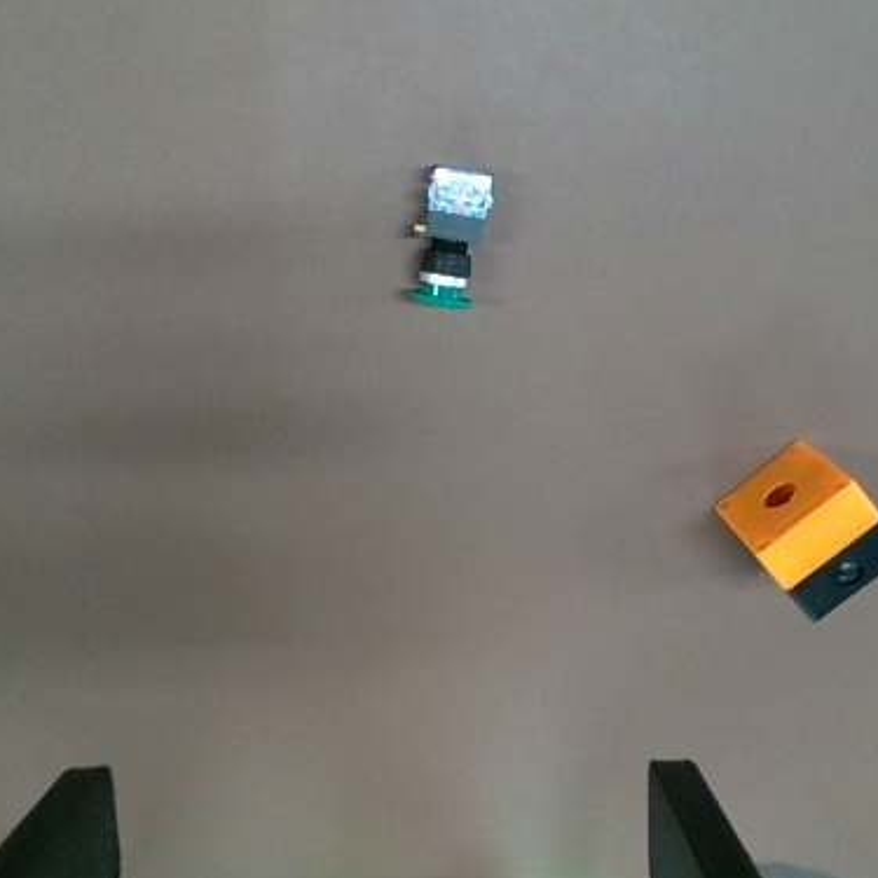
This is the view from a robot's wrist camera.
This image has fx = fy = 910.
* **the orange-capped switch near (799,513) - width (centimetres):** 7.1
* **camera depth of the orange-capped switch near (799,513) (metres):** 0.541
